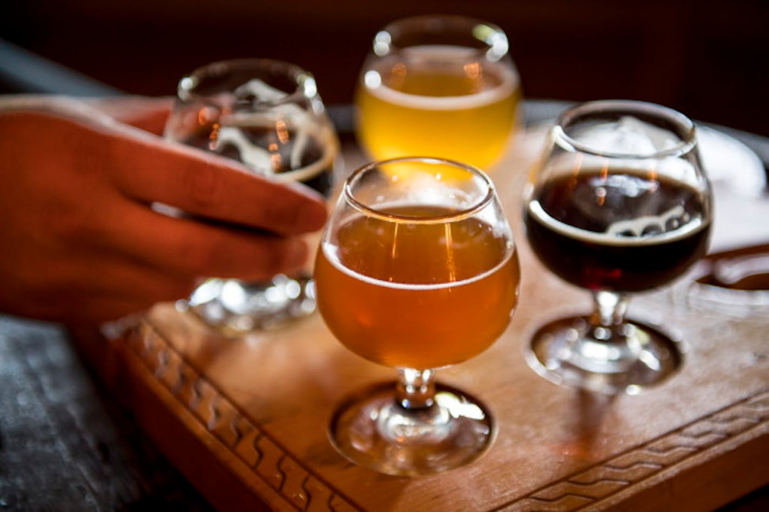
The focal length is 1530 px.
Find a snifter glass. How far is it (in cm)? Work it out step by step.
Position in the image: (417, 307)
Endpoints: (410, 473), (422, 157)
Apparent span = √((422 - 410)² + (473 - 157)²) = 316 px
Real span ≈ 9.6 cm
Depth = focal length · real span / apparent span = 1530 · 9.6 / 316 = 46.5 cm
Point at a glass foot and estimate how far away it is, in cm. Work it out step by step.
Position in the image: (411, 431)
Endpoints: (329, 431), (495, 431)
Apparent span = 495 - 329 = 166 px
Real span ≈ 5.3 cm
Depth = focal length · real span / apparent span = 1530 · 5.3 / 166 = 48.8 cm
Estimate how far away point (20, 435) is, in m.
0.501
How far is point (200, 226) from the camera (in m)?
0.507
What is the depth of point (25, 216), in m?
0.505
